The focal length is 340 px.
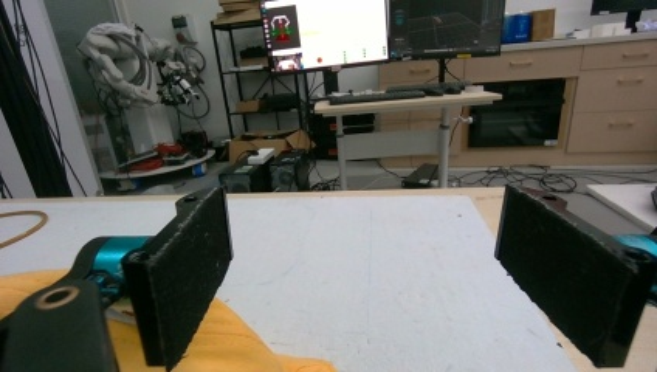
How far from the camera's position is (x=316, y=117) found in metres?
2.90

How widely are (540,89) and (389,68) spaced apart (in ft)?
3.42

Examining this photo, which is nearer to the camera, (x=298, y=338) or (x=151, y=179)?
(x=298, y=338)

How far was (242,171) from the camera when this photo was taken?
65.42 inches

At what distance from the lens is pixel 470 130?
8.262 feet

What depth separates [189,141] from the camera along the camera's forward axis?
3.17 metres

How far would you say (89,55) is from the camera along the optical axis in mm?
2382

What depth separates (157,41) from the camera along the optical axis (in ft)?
9.93

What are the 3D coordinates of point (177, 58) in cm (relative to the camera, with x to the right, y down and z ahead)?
(-143.8, -121.1, 318.9)

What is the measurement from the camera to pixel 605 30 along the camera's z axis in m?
2.21

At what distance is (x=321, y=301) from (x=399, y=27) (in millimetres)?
1763

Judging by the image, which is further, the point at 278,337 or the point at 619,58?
the point at 619,58

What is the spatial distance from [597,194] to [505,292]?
2165mm

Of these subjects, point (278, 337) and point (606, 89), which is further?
point (606, 89)

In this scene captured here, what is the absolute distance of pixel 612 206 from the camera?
1.78 m

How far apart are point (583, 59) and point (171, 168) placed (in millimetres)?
3075

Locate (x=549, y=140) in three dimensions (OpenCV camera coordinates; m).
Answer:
(1.582, -0.323, 2.396)

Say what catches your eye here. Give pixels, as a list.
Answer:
- hat [225,343]
